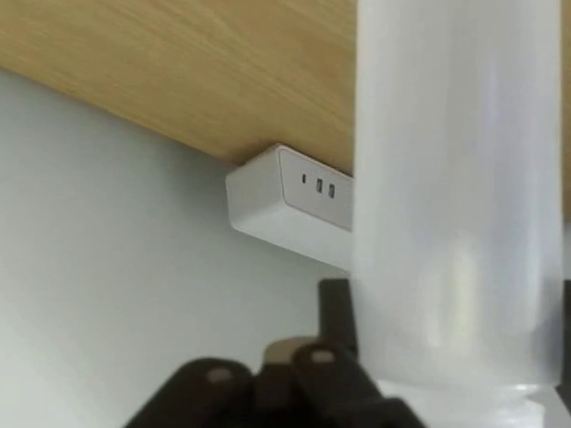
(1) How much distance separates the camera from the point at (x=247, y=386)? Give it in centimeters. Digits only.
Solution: 11.6
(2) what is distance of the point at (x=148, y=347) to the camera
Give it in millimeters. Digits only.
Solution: 577
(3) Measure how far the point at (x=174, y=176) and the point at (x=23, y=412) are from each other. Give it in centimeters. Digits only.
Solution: 23.3
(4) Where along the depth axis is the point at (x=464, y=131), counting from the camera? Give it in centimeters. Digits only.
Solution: 14.2
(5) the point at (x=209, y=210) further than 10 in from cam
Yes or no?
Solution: yes
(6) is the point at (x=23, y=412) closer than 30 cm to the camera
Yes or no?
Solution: no
